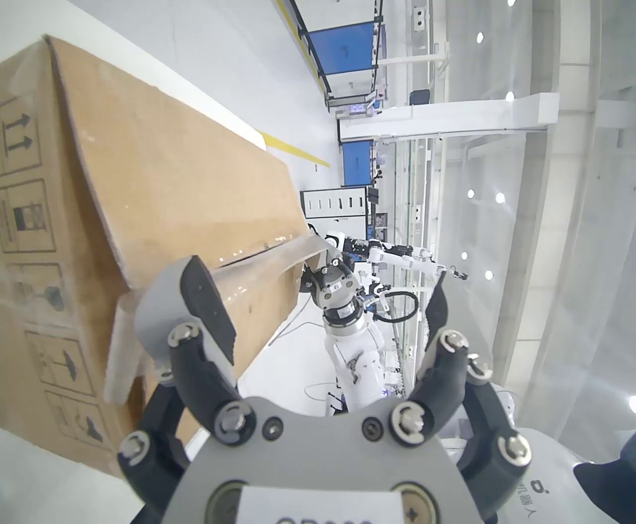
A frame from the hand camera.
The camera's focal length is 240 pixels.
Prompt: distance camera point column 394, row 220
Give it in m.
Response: 7.637 meters

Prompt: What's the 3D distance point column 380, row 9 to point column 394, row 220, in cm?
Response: 554.4 centimeters

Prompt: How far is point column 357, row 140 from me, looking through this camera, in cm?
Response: 632.1 centimeters

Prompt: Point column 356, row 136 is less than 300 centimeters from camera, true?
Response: nope

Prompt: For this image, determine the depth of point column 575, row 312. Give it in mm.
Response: 4818 millimeters

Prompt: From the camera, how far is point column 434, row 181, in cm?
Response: 694.9 centimeters

